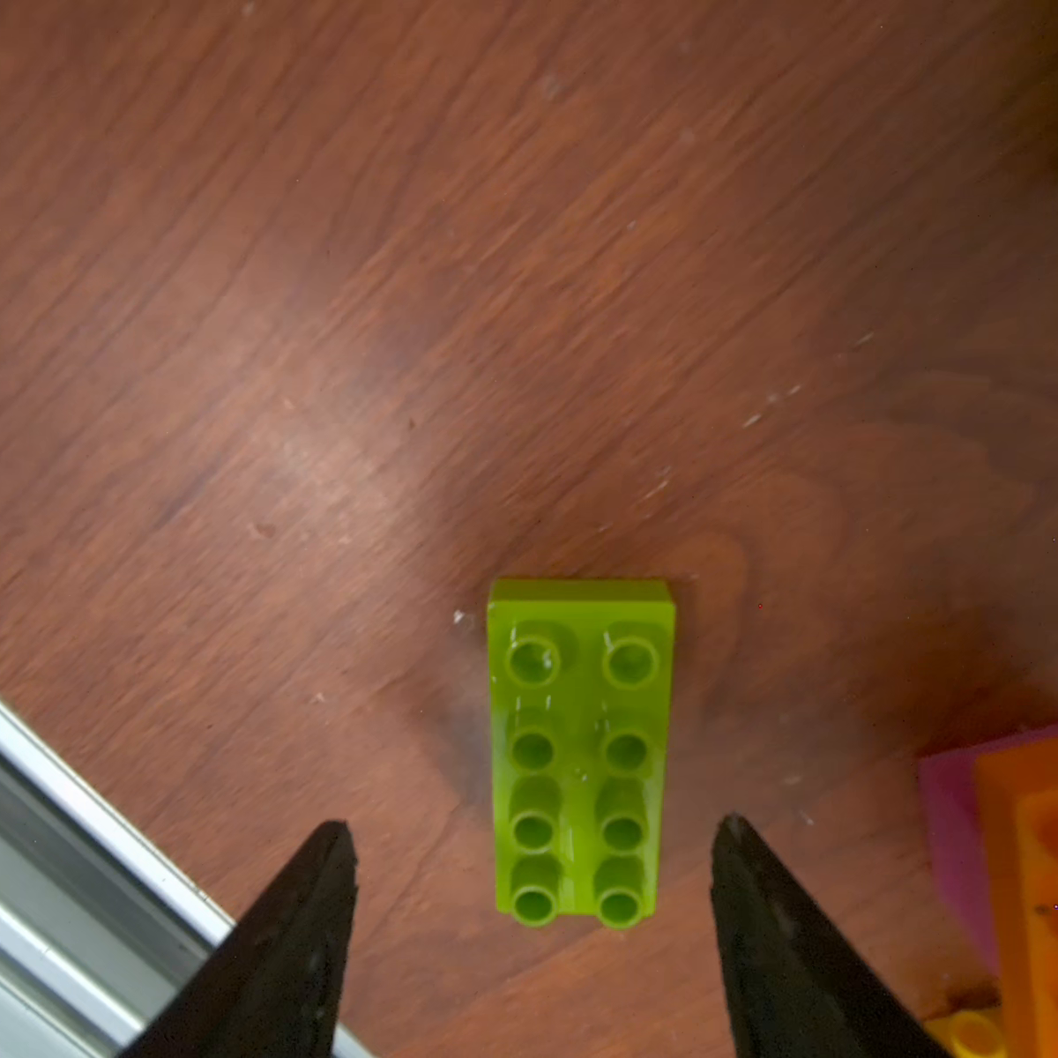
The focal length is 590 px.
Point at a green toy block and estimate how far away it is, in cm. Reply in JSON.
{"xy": [579, 637], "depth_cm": 10.2}
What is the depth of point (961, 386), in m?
0.10
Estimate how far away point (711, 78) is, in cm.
8.7
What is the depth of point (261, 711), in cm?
11.8
